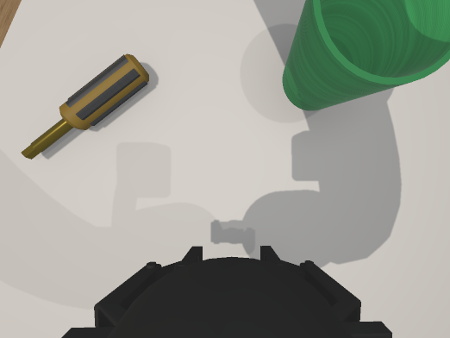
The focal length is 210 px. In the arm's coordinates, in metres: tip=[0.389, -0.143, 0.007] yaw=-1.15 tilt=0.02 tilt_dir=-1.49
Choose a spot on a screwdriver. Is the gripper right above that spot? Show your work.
Screwdriver: at (94, 101)
Going straight down, the gripper lands at: (230, 231)
Offset right in the picture ≈ -0.099 m
Offset up in the picture ≈ 0.104 m
Picture right, in the arm's axes = (cos(yaw), sin(yaw)) = (cos(-1.15), sin(-1.15)) = (0.408, -0.913)
Picture up, in the arm's axes = (-sin(yaw), cos(yaw)) = (0.913, 0.408)
Move = offset right · picture right + offset up · picture up = -0.099 · (0.408, -0.913) + 0.104 · (0.913, 0.408) = (0.055, 0.133) m
New position = tip + move = (0.389, -0.143) + (0.055, 0.133) = (0.444, -0.010) m
Length of the move = √(0.055² + 0.133²) = 0.144 m
Lined up (within 0.02 m)? 0.144 ≥ 0.02, so no
